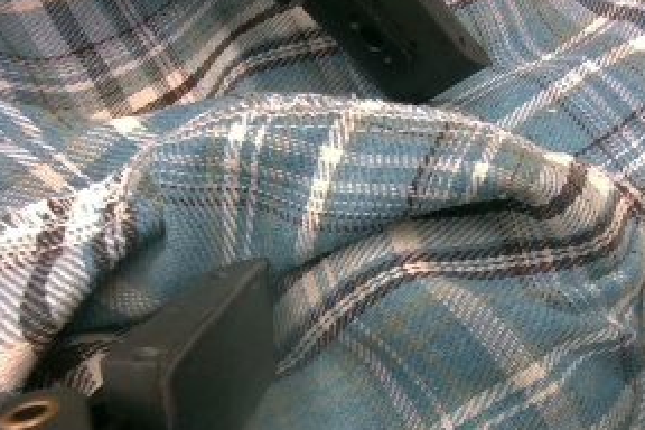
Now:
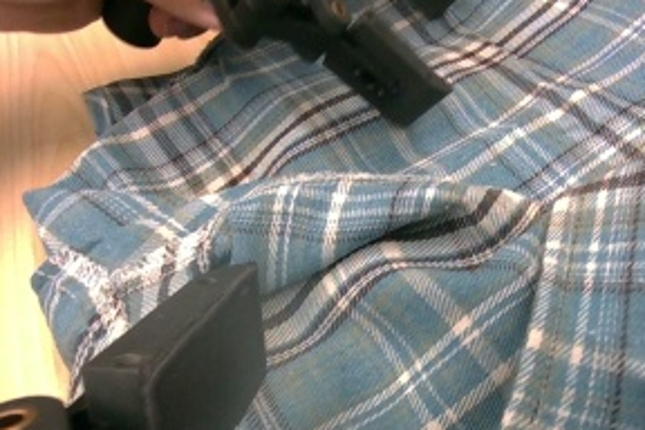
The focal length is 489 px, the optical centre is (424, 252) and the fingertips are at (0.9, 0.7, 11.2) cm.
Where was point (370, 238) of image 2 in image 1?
[373, 229]
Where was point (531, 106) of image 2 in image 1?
[606, 31]
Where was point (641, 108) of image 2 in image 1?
out of view
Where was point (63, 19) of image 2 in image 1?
out of view
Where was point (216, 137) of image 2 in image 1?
[147, 25]
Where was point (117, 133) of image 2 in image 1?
out of view
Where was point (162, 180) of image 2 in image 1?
[56, 80]
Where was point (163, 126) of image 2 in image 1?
out of view
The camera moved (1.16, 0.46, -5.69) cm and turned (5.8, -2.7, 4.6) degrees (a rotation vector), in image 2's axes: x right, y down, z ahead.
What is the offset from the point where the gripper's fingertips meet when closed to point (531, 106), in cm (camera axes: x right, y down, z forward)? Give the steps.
Same point in image 1: (606, 31)
Lens distortion: small
Without the rotation = (606, 31) rotated by (-5.8, 2.7, -4.6) degrees = (609, 71)
Shift in x = 609 - 531 = 78 px
Pixels from centre = 609 - 424 = 185 px
Depth = (focal length * move right - pixels from centre * move ahead) / shift = (489 * 1.16 - 185 * (-5.69)) / 78 = (567.24 - (-1052.65)) / 78 = 1619.89 / 78 = 20.8 cm
Right of the camera = (x - centre x) * depth / focal length = (531 - 424) * 20.8 / 489 = 4.6 cm
Down from the camera = (y - centre y) * depth / focal length = (106 - 252) * 20.8 / 489 = -6.2 cm
Offset = (right, down, depth) - fingertips = (4.6, -6.2, 20.8) - (0.9, 0.7, 11.2) = (3.7, -6.9, 9.6) cm
Is that point where the fingertips would close? no
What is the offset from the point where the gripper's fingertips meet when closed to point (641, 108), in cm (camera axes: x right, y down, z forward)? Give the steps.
Same point in image 1: out of view, so can't triangulate
Depth: about 18.5 cm
Right of the camera = (x - centre x) * depth / focal length = (641 - 424) * 18.5 / 489 = 8.2 cm
Down from the camera = (y - centre y) * depth / focal length = (108 - 252) * 18.5 / 489 = -5.4 cm
Offset = (right, down, depth) - fingertips = (8.2, -5.4, 18.5) - (0.9, 0.7, 11.2) = (7.3, -6.1, 7.3) cm
Is that point where the fingertips would close? no
